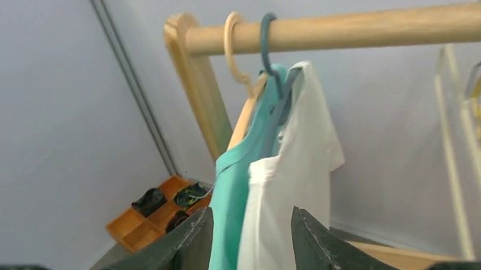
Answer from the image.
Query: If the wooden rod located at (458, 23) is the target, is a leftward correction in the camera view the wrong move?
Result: yes
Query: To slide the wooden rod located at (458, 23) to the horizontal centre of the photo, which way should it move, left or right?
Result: left
